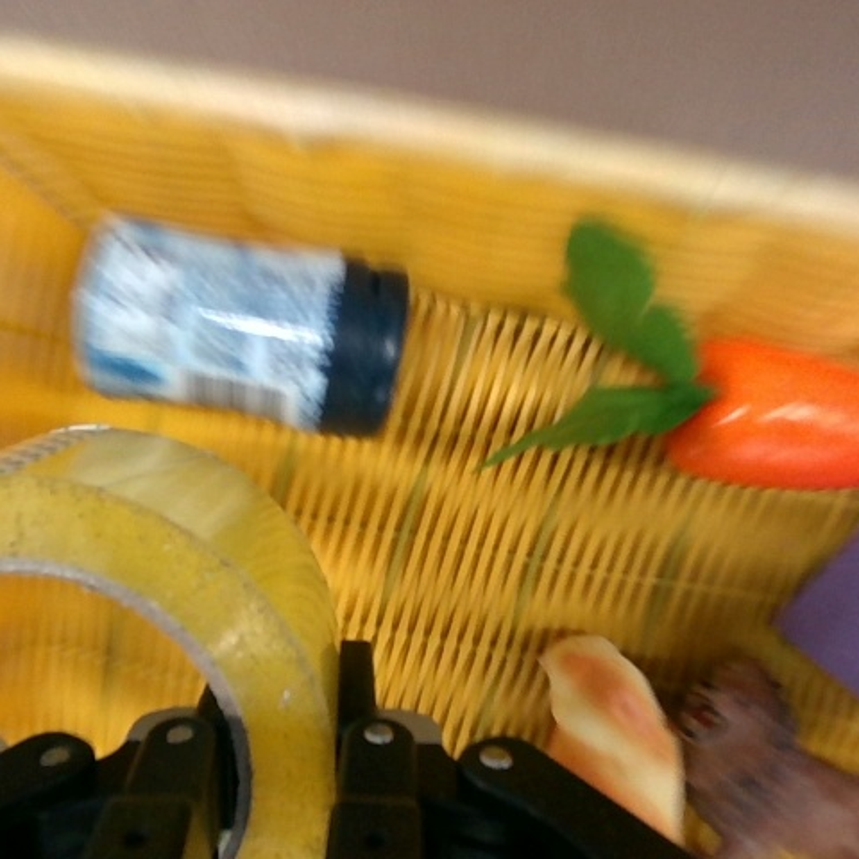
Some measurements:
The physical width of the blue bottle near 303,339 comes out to four centimetres.
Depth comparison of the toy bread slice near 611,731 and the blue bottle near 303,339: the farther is the toy bread slice.
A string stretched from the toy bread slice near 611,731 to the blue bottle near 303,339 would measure fifteen centimetres.
